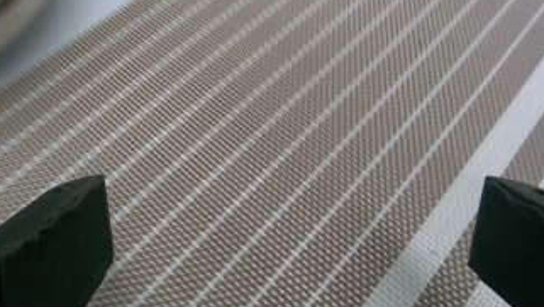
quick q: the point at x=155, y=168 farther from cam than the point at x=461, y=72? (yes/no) No.
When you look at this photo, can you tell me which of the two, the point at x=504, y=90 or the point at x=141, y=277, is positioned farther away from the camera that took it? The point at x=504, y=90.
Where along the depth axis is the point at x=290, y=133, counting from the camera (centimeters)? About 13.6 cm.
